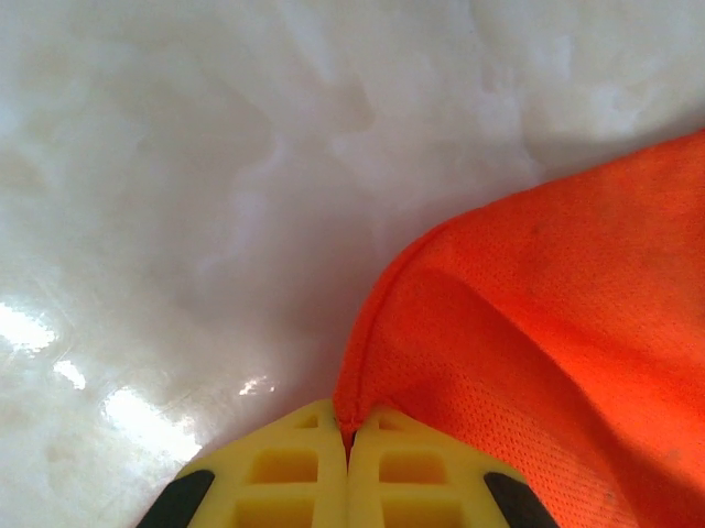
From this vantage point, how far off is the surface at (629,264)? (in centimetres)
12.2 centimetres
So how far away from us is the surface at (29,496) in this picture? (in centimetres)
10.7 centimetres
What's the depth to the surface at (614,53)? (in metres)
0.117 metres
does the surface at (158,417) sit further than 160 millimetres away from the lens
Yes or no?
No
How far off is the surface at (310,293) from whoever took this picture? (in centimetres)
11.2 centimetres
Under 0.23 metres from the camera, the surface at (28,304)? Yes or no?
Yes
